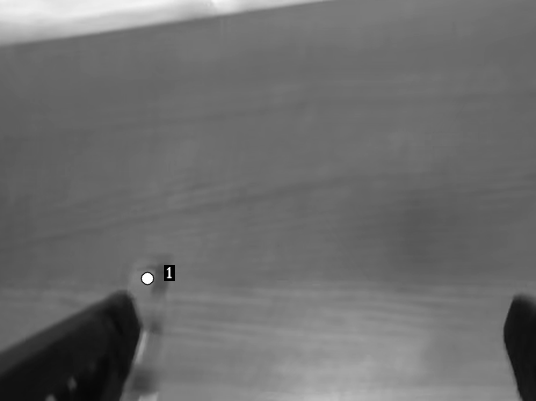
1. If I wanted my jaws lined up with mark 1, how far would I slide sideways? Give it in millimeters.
174 mm to the left, more or less.
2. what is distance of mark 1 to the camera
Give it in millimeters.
Around 372 mm.
